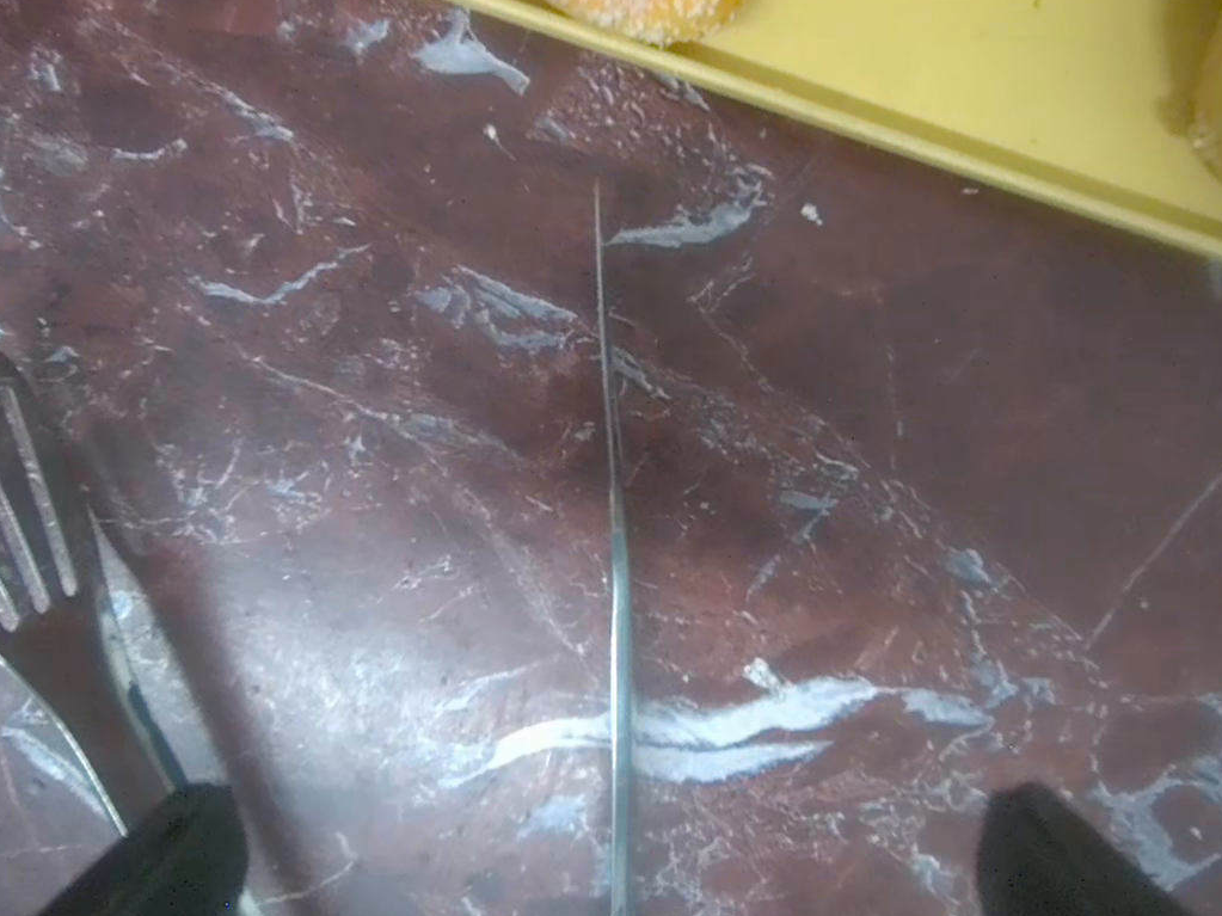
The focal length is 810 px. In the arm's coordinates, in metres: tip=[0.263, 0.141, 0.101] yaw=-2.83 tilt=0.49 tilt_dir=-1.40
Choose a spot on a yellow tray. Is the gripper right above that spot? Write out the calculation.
Yellow tray: at (988, 44)
Where the gripper would land: (581, 607)
Gap right in the picture ≈ 0.091 m
Gap up in the picture ≈ 0.121 m
Picture right, in the arm's axes = (cos(yaw), sin(yaw)) = (cos(-2.83), sin(-2.83)) = (-0.952, -0.307)
Picture up, in the arm's axes = (-sin(yaw), cos(yaw)) = (0.307, -0.952)
Move = gap right * picture right + gap up * picture up = 0.091 * (-0.952, -0.307) + 0.121 * (0.307, -0.952) = (-0.049, -0.143) m
Goal = tip + move = (0.263, 0.141) + (-0.049, -0.143) = (0.214, -0.002) m
Distance to move = sqrt((-0.049)^2 + (-0.143)^2) = 0.151 m
Lined up (within 0.02 m)? 0.151 >= 0.02, so no
